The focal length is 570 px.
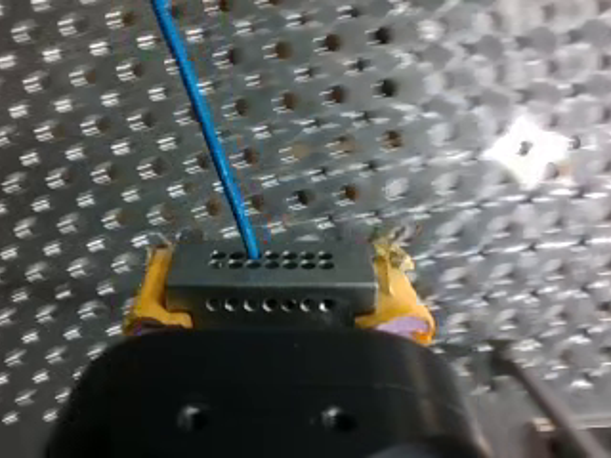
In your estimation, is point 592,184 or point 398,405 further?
point 592,184

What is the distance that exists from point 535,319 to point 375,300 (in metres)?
0.152

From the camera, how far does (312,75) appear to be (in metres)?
0.228

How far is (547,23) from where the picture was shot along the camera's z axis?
0.730 feet

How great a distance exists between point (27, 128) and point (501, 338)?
21.8 cm

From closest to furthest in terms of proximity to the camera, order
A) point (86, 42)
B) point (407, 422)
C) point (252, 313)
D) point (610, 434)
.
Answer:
1. point (407, 422)
2. point (252, 313)
3. point (86, 42)
4. point (610, 434)

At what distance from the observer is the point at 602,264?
0.241m

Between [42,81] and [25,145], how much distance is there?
0.028 m

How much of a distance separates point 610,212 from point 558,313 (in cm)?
4.6

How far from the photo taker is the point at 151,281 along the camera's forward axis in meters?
0.126

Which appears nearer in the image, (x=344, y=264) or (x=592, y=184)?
(x=344, y=264)

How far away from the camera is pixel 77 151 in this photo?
23.7 cm

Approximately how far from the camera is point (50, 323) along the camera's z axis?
0.827ft

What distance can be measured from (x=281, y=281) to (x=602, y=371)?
0.190 metres

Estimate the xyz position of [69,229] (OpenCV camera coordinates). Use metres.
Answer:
(-0.102, 0.000, 0.243)

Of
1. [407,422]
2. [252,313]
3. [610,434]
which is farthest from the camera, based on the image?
[610,434]

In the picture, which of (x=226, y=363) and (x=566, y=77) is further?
(x=566, y=77)

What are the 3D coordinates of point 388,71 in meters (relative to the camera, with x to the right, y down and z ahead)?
(0.032, -0.061, 0.227)

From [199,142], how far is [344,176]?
0.061 meters

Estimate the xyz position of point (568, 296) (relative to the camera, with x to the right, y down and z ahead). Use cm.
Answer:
(10.8, 2.8, 24.4)

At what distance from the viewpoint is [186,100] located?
0.756 feet

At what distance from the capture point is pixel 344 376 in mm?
79

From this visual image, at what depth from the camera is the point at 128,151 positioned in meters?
0.236
